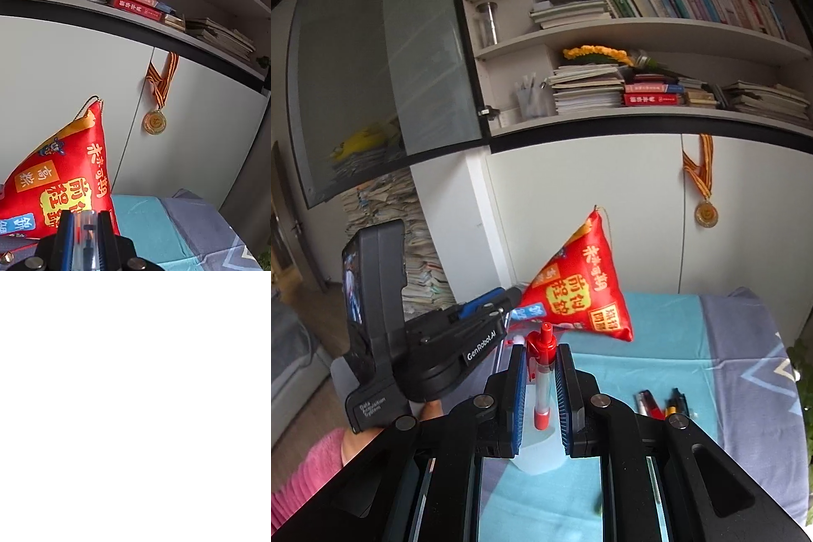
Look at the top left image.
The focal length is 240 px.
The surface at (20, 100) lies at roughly fifty centimetres from the camera.
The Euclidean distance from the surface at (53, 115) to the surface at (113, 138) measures seventeen centimetres.
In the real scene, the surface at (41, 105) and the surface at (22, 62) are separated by eleven centimetres, point to point.
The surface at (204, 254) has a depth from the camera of thirty-six centimetres.
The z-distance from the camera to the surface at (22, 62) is forty-seven centimetres.
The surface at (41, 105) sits fifty-two centimetres from the camera.
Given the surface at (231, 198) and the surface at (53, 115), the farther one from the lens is the surface at (231, 198).
